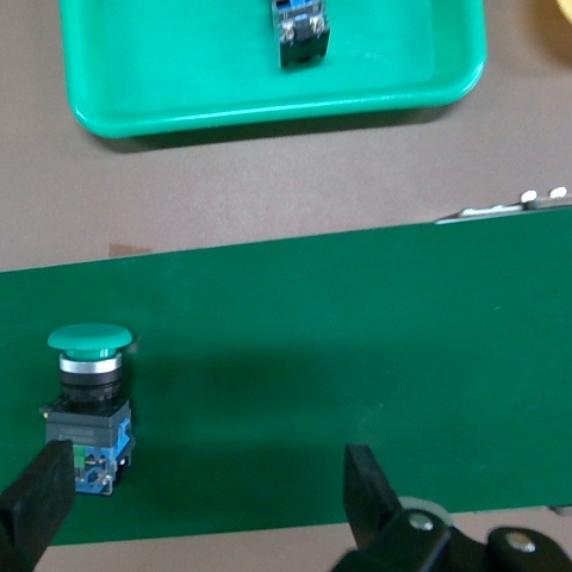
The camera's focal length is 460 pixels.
To slide the green button located at 86,342 toward the centre of the photo, which side of it should you push on, right or left? left
Right or left: which direction should I push the green button located at 86,342 to widen its gap from the photo's centre line? left
